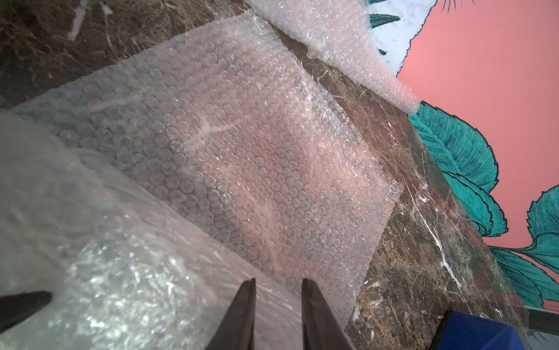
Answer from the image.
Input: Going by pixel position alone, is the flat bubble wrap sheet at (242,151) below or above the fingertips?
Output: Above.
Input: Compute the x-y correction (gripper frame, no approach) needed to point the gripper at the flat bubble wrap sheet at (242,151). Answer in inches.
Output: 1.4 in to the left, then 1.0 in up.
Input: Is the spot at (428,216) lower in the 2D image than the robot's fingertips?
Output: No.
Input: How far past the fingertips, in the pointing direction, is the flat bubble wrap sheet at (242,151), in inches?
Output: Around 4.8 in.
